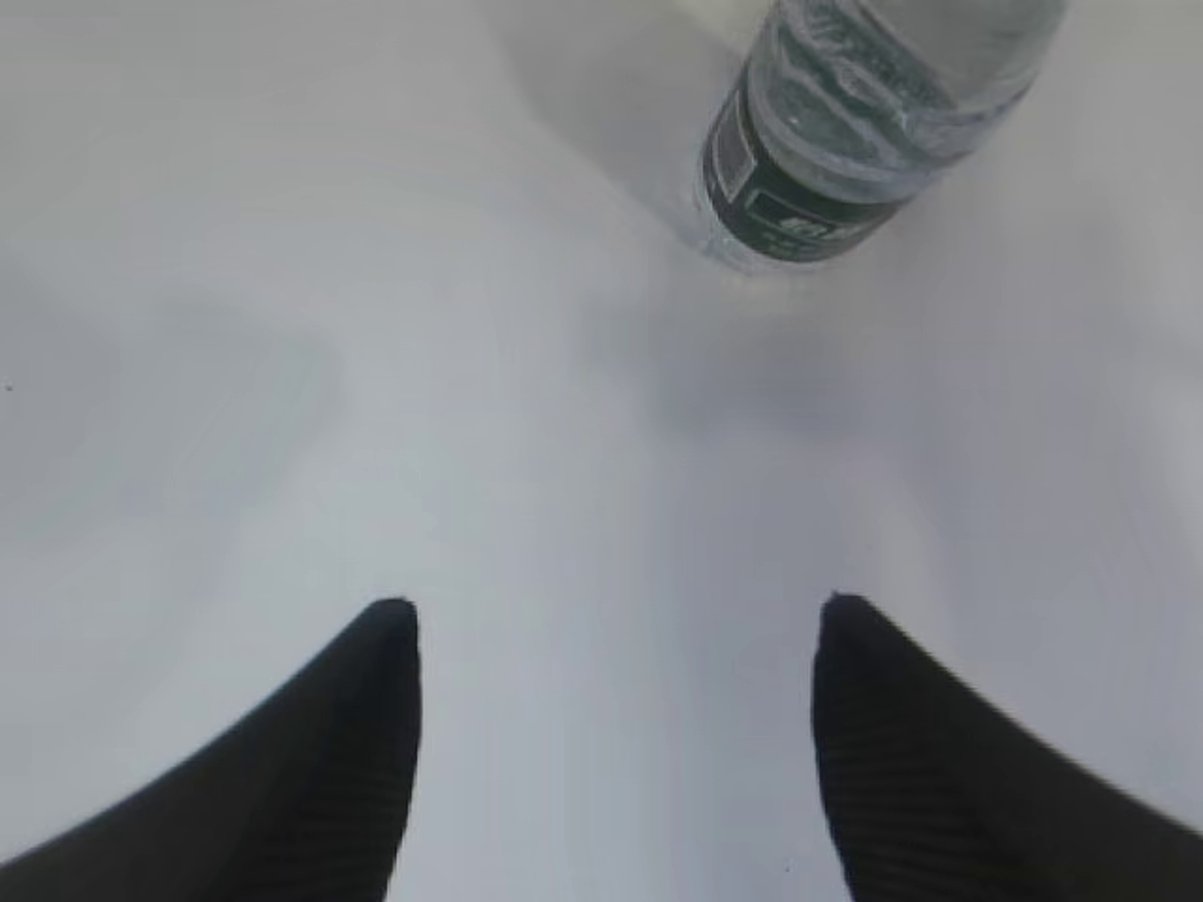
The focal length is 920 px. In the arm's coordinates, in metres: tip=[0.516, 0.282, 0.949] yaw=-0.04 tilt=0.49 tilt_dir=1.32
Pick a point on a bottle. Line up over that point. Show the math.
Bottle: pixel (858, 98)
Spot straight below the gripper: (550, 582)
Error right in the image ~ 0.056 m
Error up in the image ~ 0.104 m
Image right, in the arm's axes = (cos(yaw), sin(yaw)) = (cos(-0.04), sin(-0.04)) = (0.999, -0.040)
Image up, in the arm's axes = (-sin(yaw), cos(yaw)) = (0.040, 0.999)
Move = error right * image right + error up * image up = 0.056 * (0.999, -0.040) + 0.104 * (0.040, 0.999) = (0.060, 0.102) m
Goal = tip + move = (0.516, 0.282) + (0.060, 0.102) = (0.576, 0.384) m
Distance to move = sqrt(0.060**2 + 0.102**2) = 0.118 m
Lined up already (within 0.02 m)? 0.118 >= 0.02, so no
